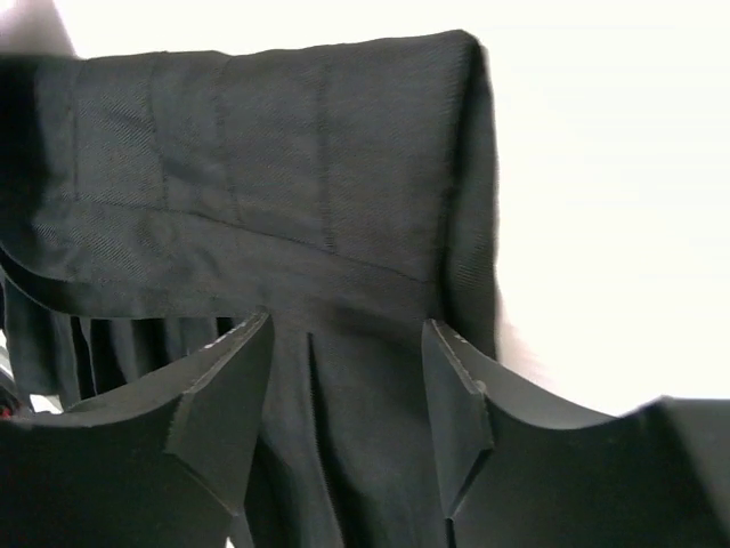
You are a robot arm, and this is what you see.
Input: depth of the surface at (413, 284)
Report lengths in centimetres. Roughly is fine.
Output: From the lens, the surface at (413, 284) is about 15 cm away.
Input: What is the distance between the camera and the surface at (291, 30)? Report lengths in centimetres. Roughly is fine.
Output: From where the picture was taken, the surface at (291, 30) is about 15 cm away.
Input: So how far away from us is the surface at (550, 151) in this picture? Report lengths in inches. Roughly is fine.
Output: The depth of the surface at (550, 151) is 5 in.
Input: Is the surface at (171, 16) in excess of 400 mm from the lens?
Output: Nope.
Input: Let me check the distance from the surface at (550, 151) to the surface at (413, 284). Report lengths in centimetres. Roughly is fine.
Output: The distance from the surface at (550, 151) to the surface at (413, 284) is 6 cm.
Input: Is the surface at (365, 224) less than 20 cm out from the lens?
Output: Yep.
